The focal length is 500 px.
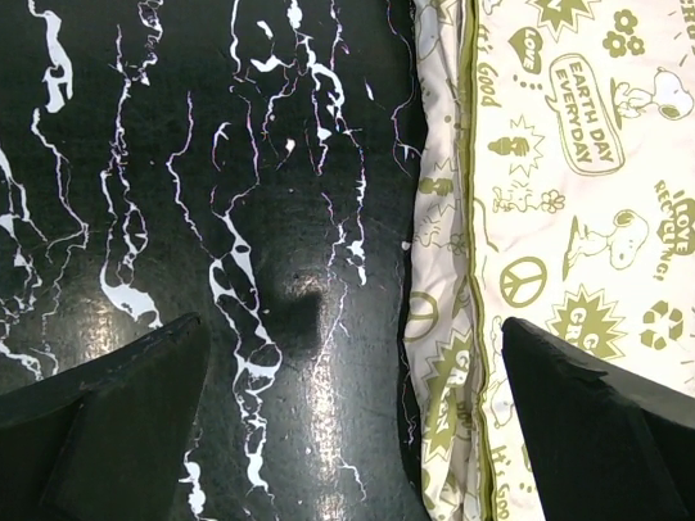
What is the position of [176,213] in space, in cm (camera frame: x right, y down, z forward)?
(-9.2, -2.5, 27.4)

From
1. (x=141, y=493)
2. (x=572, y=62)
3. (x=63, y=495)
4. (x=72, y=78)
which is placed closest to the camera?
(x=63, y=495)

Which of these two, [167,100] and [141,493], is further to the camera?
[167,100]

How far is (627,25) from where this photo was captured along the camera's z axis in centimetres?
30.6

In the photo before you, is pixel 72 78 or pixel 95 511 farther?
pixel 72 78

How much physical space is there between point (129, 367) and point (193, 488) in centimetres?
20.3

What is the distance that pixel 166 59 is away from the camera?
27.6cm

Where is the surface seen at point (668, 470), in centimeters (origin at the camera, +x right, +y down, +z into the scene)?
(4.8, 3.1, 7.2)

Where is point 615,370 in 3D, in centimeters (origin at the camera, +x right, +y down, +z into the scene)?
(5.6, 2.3, 10.2)

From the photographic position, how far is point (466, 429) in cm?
28.5

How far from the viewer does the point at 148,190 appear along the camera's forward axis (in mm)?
271

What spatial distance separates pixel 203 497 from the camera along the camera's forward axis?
27.3 cm

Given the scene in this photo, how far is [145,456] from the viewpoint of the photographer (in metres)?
0.108

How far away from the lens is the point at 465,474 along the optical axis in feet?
0.953

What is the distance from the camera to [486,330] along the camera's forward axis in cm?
27.2

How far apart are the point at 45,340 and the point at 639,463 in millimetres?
268

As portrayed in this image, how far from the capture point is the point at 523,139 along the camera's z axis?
0.279m

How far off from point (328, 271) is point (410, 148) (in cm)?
9.2

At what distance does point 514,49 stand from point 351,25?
9.7cm

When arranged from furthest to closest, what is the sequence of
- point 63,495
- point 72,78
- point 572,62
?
point 572,62, point 72,78, point 63,495

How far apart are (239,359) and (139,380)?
0.179 metres

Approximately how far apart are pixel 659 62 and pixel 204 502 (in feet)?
1.234
